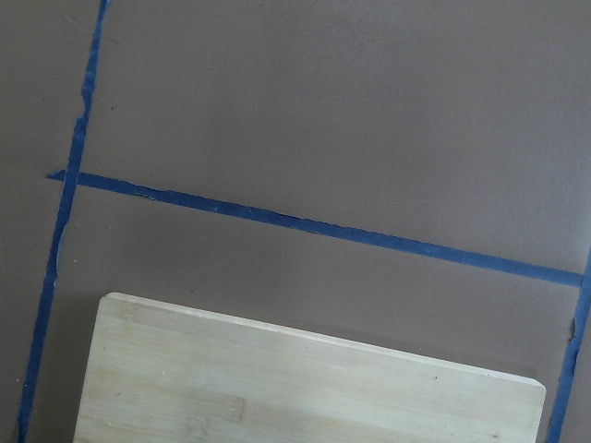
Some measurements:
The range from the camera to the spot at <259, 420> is 31.4 centimetres.
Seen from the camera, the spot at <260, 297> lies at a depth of 32.8 centimetres.
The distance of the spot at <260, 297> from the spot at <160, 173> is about 12.3 centimetres.
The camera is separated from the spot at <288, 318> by 32.8 centimetres.
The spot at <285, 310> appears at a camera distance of 32.8 centimetres.
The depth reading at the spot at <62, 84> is 32.7 centimetres.
